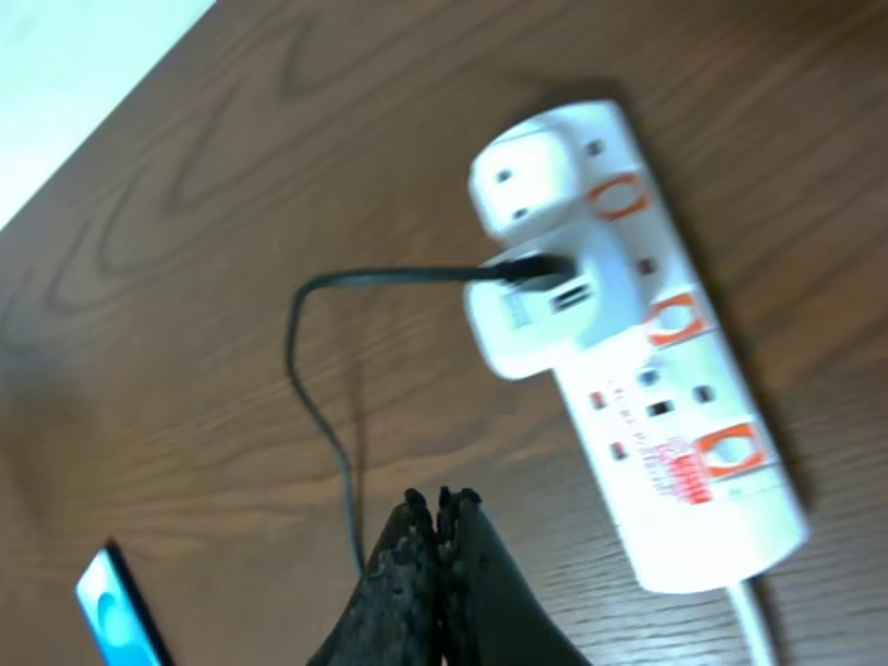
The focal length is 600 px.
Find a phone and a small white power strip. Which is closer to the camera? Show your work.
Phone: pixel (104, 591), depth ≈ 49.9 cm
Small white power strip: pixel (615, 326), depth ≈ 22.0 cm
Compare the depths: 22.0 < 49.9
Closer: small white power strip
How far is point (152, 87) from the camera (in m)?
0.454
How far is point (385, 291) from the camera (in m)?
0.340
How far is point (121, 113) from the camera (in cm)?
47.8
